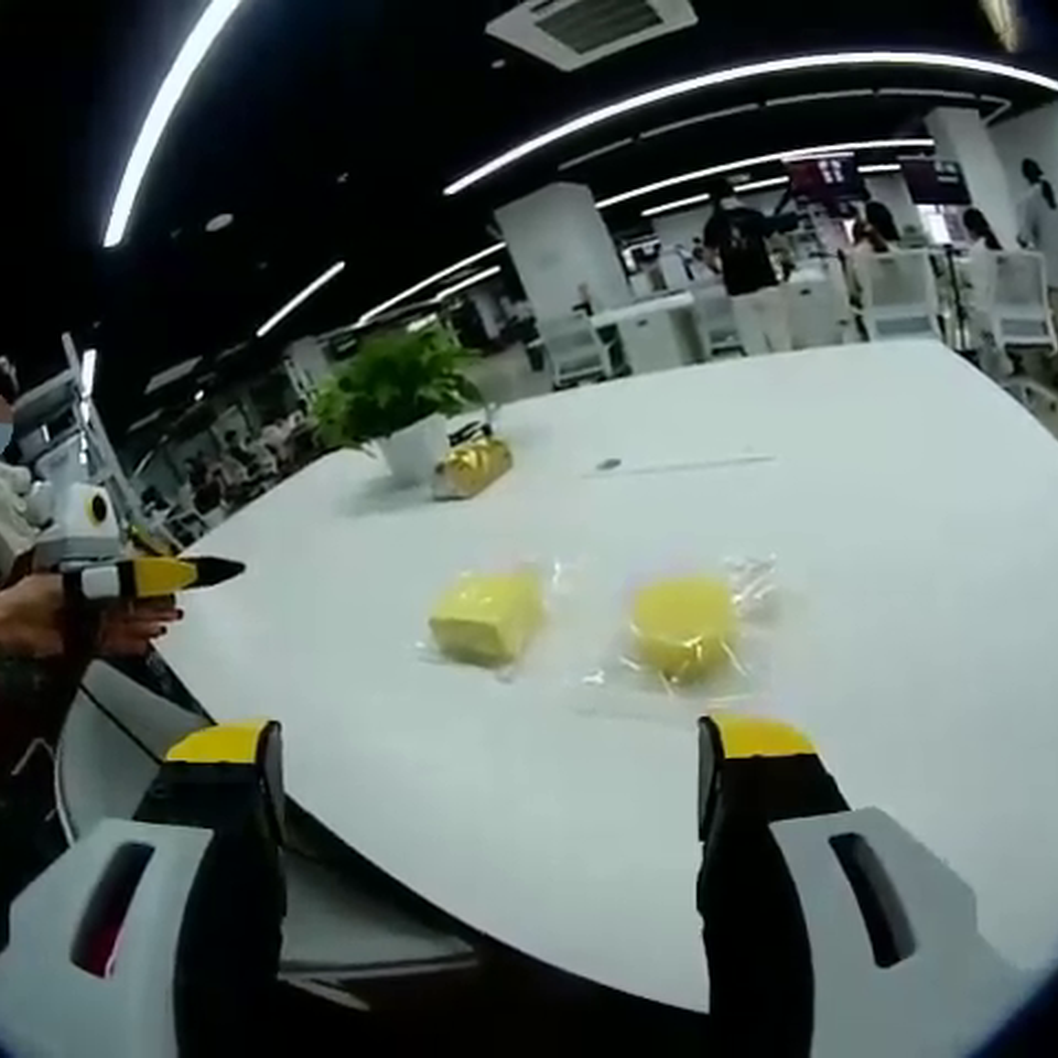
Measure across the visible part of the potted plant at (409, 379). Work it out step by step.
Real size ≈ 29.7 cm
Opposite edges: (368, 444), (443, 329)
Size in pixels = √((443 − 368)² + (444 − 329)²) = 137 px
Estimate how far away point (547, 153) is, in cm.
397.5
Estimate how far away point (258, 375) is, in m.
5.226
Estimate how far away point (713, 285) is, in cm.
259.4
